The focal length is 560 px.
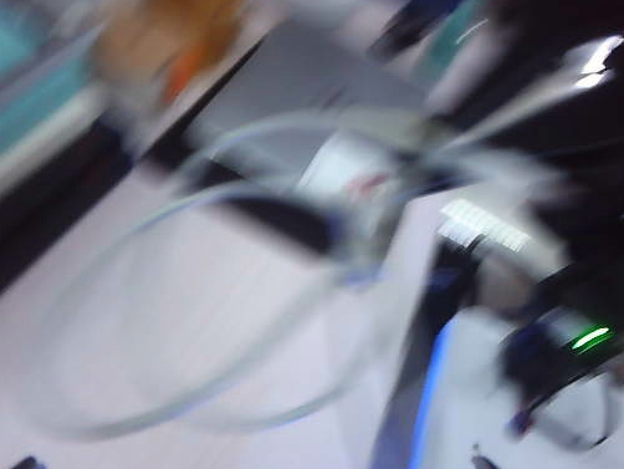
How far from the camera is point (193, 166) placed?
1.951 feet

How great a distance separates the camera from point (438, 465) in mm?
467

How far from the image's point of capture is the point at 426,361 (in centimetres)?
53.3

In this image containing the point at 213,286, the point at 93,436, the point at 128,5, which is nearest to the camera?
the point at 93,436

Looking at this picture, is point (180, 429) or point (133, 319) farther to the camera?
point (133, 319)

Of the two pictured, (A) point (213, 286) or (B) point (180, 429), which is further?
(A) point (213, 286)

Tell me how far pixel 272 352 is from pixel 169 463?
0.406 ft

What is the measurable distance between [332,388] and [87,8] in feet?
1.471

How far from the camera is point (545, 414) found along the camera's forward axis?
53.2cm

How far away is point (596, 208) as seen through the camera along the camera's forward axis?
1.169 metres

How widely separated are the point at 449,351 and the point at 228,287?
0.730 ft

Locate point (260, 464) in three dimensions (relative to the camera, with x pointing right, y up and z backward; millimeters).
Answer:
(-39, -174, -424)

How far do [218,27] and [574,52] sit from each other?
0.549 metres

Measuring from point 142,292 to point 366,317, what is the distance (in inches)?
8.21

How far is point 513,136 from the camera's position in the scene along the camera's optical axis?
160mm

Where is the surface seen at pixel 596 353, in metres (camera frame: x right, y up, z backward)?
(0.228, -0.096, -0.455)

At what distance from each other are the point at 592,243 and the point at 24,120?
3.478ft

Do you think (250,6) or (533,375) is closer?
(533,375)

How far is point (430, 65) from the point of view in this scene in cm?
84.1

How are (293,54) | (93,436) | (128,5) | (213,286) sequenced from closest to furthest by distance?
(93,436)
(213,286)
(128,5)
(293,54)

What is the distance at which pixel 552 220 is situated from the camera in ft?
4.059

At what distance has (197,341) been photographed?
47.1cm

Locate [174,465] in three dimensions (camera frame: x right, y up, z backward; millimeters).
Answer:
(-99, -167, -404)
